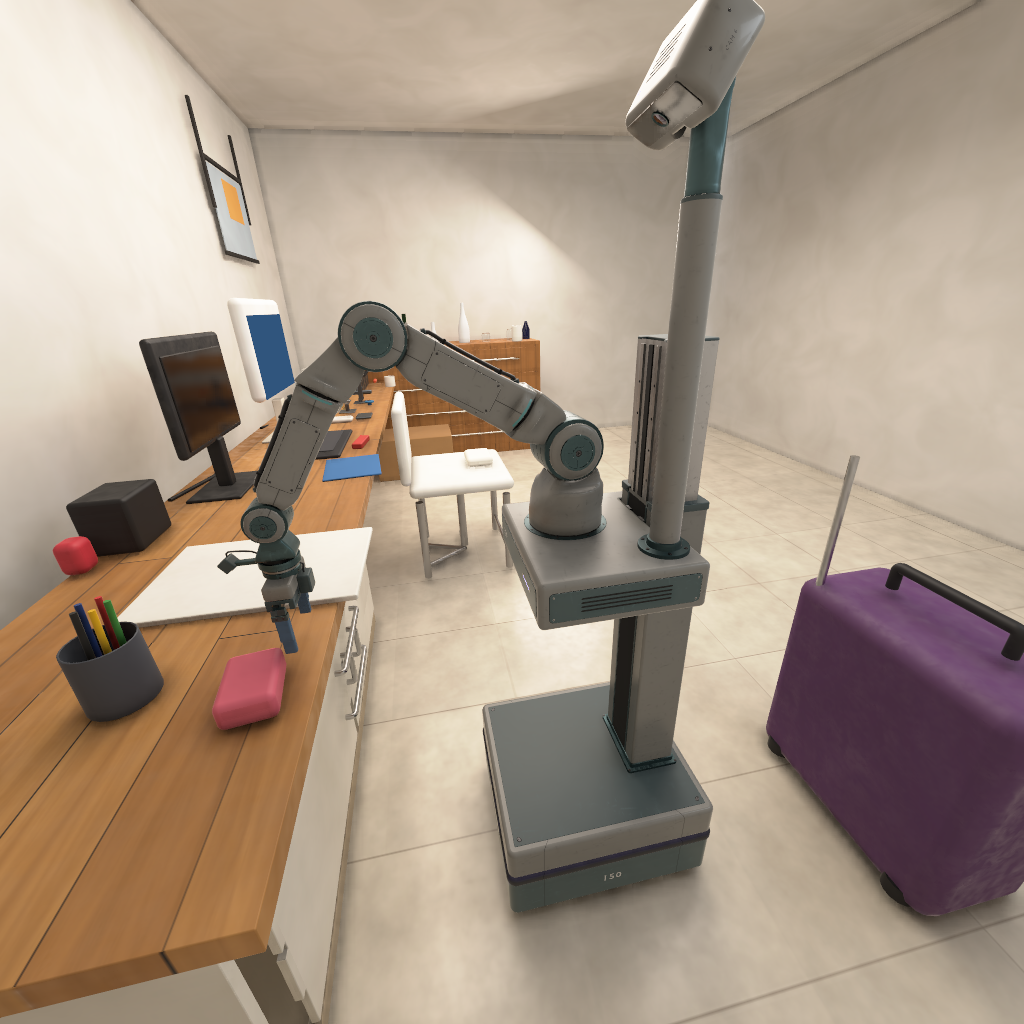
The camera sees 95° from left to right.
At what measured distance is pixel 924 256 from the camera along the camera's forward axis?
2.843 meters

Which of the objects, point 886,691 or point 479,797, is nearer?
point 886,691

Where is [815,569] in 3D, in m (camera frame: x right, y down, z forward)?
(1.596, 0.302, 2.438)

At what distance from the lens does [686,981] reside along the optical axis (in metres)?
0.989

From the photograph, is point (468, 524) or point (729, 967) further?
point (468, 524)

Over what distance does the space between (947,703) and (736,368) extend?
4.358 m

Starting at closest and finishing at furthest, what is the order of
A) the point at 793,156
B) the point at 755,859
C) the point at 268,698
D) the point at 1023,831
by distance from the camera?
the point at 268,698 < the point at 1023,831 < the point at 755,859 < the point at 793,156

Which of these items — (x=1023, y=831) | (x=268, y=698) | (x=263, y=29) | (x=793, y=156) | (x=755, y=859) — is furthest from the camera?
(x=793, y=156)

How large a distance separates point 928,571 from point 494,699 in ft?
7.663

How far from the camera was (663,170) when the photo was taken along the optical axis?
441.1cm

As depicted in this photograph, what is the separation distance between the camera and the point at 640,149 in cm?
430.6

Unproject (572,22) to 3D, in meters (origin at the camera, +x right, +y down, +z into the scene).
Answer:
(0.325, -2.630, 2.490)

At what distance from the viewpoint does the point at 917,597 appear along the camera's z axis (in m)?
1.167

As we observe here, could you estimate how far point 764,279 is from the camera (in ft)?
13.600

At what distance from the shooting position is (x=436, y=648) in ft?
6.507

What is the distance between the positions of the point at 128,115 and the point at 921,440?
15.133 ft

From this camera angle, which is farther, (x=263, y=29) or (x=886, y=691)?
(x=263, y=29)

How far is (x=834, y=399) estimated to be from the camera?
357.8 centimetres

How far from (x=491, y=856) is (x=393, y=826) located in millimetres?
292

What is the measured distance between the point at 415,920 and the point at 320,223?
480.3cm

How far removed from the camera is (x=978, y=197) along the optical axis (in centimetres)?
254.5

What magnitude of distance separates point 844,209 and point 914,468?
1920 millimetres

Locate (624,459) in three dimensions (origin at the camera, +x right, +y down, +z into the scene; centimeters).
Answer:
(102.8, -48.0, 423.7)
